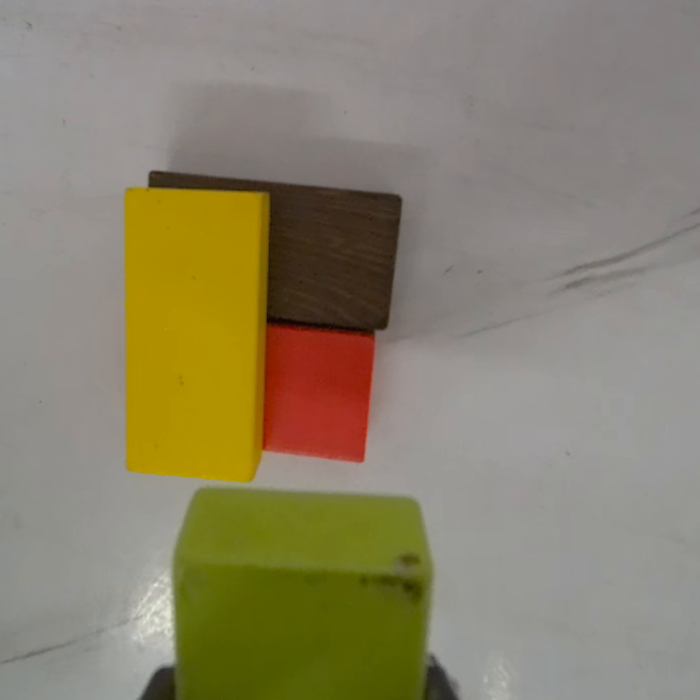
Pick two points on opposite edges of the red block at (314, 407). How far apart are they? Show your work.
True span ~ 3.0 cm
Edge pixels: (310, 457), (322, 329)
Span in pixels = sqrt((322 - 310)**2 + (457 - 329)**2) = 129 px
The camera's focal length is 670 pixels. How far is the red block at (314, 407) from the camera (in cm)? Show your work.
Depth = focal length * true span / span in pixels = 670 * 3.0 / 129 = 15.6 cm
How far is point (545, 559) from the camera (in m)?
0.176
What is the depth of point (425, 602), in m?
0.074
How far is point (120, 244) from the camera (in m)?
0.176
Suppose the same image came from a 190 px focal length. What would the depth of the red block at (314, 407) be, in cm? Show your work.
Depth = focal length * true span / span in pixels = 190 * 3.0 / 129 = 4.4 cm
